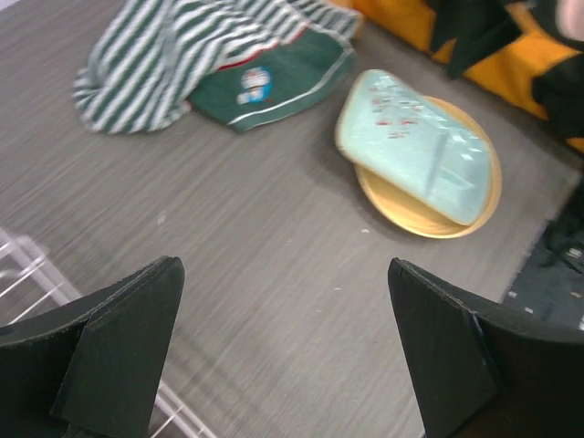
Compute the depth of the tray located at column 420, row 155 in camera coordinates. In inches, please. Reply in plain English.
The tray located at column 420, row 155 appears at a camera distance of 17.9 in.
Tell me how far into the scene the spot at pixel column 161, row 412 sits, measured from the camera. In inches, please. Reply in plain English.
The spot at pixel column 161, row 412 is at a depth of 13.7 in.
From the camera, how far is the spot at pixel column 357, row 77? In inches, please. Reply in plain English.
The z-distance from the camera to the spot at pixel column 357, row 77 is 19.9 in.
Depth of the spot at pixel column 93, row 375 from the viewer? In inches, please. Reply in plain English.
From the look of it, the spot at pixel column 93, row 375 is 3.2 in from the camera.
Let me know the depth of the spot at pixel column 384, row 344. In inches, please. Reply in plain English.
The spot at pixel column 384, row 344 lies at roughly 16.1 in from the camera.
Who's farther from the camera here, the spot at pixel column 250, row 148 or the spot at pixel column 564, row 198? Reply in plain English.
Between the spot at pixel column 250, row 148 and the spot at pixel column 564, row 198, the greater distance from the camera belongs to the spot at pixel column 564, row 198.
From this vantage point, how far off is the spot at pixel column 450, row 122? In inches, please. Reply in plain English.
The camera is separated from the spot at pixel column 450, row 122 by 18.4 in.
